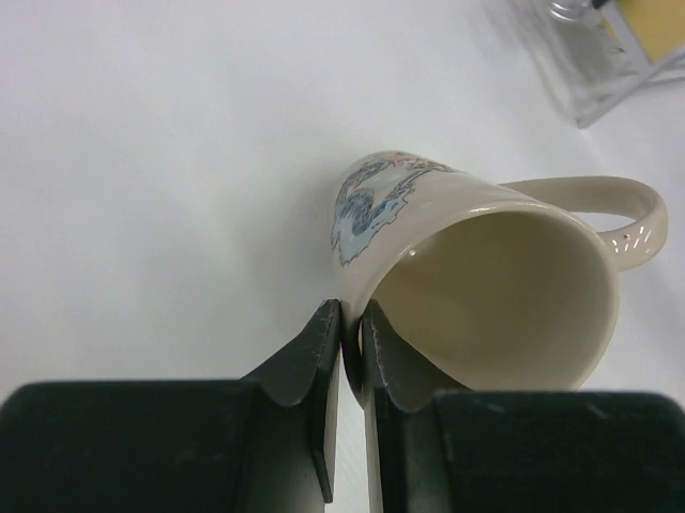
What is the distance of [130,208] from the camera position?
0.231 metres

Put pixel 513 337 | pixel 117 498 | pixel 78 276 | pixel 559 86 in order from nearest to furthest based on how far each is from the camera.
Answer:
pixel 117 498, pixel 513 337, pixel 78 276, pixel 559 86

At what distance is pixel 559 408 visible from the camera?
33 millimetres

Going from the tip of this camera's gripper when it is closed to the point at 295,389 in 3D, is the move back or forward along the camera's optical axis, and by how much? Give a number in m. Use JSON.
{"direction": "back", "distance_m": 0.076}

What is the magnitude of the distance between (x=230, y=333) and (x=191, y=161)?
10.6 centimetres

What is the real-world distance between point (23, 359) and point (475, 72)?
365 mm

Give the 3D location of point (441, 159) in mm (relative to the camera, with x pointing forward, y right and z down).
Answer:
(311, 70, -73)

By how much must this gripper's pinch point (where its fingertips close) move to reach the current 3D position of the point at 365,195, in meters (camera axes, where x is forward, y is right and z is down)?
(0.034, 0.007, -0.046)

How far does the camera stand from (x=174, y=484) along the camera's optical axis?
3.0cm

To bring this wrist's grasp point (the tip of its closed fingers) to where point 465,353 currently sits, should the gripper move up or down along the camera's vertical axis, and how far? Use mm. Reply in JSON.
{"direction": "down", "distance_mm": 23}

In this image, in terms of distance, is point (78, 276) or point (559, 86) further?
point (559, 86)

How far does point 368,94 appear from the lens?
306 mm

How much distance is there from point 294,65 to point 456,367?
9.04 inches

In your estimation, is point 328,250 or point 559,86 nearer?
point 328,250

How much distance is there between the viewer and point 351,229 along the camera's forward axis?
17.1 centimetres

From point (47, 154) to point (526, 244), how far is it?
0.809ft

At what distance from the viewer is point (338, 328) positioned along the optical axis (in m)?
0.129

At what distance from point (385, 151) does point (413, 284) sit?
122mm

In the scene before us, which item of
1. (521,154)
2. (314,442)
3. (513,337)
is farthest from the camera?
(521,154)

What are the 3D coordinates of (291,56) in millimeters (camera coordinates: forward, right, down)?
(293, -40, -142)

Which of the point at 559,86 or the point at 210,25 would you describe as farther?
the point at 559,86

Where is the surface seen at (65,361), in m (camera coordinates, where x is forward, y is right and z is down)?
(0.203, -0.139, 0.051)

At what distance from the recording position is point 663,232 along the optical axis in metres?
0.165

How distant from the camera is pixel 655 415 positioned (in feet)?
0.105

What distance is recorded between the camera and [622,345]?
32.2 centimetres

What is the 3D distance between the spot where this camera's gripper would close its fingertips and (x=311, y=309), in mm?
104

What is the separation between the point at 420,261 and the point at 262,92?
6.35 inches
